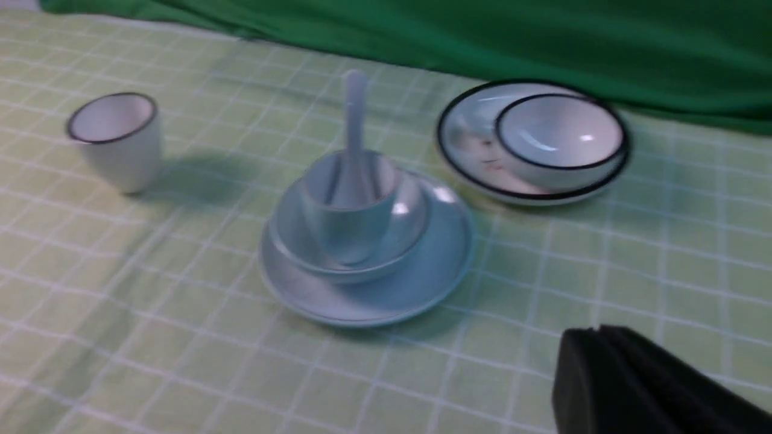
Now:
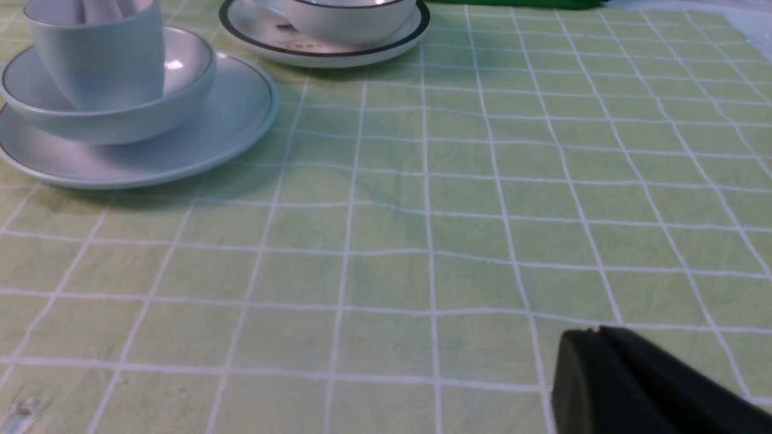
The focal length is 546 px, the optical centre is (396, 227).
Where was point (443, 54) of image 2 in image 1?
[633, 190]
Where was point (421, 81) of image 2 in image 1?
[607, 225]
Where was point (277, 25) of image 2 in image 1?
[482, 142]
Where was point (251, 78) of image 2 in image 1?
[450, 213]
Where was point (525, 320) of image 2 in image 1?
out of view
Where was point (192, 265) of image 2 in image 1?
[387, 407]
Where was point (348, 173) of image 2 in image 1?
[520, 331]
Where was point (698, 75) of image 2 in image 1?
out of view
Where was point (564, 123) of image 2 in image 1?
[746, 306]
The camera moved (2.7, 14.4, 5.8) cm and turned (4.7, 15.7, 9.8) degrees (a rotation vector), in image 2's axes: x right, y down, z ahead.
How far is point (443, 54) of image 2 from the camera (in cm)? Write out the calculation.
Same point in image 1: (633, 190)
Lens distortion: small
Corrected for the turn = (633, 190) rotated by (-4.7, -15.7, -9.8) degrees = (465, 211)
Disparity in y = 211 - 54 = 157 px
Pixels from centre = 211 - 227 = -16 px
Depth = (focal length × move down - pixels from centre × move ahead) / disparity = (546 × 14.4 - (-16) × 5.8) / 157 = (7862.4 - (-92.8)) / 157 = 7955.2 / 157 = 50.7 cm
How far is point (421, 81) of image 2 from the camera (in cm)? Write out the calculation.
Same point in image 1: (607, 225)
Lens distortion: small
Corrected for the turn = (607, 225) rotated by (-4.7, -15.7, -9.8) degrees = (449, 247)
Disparity in y = 247 - 81 = 166 px
Pixels from centre = 247 - 227 = 20 px
Depth = (focal length × move down - pixels from centre × move ahead) / disparity = (546 × 14.4 - 20 × 5.8) / 166 = (7862.4 - 116) / 166 = 7746.4 / 166 = 46.7 cm
